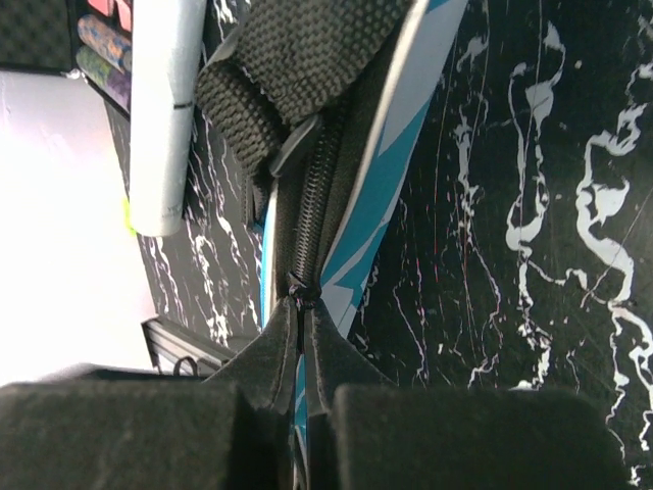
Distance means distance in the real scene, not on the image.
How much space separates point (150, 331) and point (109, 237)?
19.8 centimetres

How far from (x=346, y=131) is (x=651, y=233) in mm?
180

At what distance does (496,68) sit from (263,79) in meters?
0.177

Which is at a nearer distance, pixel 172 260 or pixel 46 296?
pixel 172 260

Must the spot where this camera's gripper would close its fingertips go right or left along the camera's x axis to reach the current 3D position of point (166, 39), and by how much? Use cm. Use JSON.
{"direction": "left", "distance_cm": 14.7}

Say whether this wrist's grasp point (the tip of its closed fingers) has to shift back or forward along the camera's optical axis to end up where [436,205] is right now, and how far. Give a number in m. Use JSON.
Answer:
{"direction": "forward", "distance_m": 0.150}

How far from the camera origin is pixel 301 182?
0.126 m

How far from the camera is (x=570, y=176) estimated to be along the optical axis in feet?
0.769

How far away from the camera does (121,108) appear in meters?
0.560

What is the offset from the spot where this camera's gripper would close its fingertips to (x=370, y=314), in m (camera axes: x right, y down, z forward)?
(0.045, 0.037, 0.225)

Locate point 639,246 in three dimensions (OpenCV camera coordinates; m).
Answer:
(0.153, 0.001, 0.220)

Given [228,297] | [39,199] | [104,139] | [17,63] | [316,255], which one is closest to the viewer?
[316,255]

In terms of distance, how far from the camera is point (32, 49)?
2.000 ft

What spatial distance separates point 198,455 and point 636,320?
0.858 ft

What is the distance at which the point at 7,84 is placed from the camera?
658mm

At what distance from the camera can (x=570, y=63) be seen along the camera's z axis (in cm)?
22.1

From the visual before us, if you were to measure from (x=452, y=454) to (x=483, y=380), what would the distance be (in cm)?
30.5

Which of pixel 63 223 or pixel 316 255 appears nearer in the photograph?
pixel 316 255

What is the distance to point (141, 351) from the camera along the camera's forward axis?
84.3cm

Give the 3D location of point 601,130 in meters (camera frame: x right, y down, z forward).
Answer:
(0.134, -0.056, 0.219)

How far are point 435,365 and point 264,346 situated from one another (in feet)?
0.875

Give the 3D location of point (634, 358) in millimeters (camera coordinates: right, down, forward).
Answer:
(161, 60, 235)

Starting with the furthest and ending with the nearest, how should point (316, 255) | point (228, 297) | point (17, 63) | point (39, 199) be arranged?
point (39, 199), point (17, 63), point (228, 297), point (316, 255)

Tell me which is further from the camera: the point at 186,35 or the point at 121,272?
the point at 121,272

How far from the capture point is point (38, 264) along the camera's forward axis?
0.708 metres

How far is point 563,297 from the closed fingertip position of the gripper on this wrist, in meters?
0.177

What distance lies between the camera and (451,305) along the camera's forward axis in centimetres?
31.2
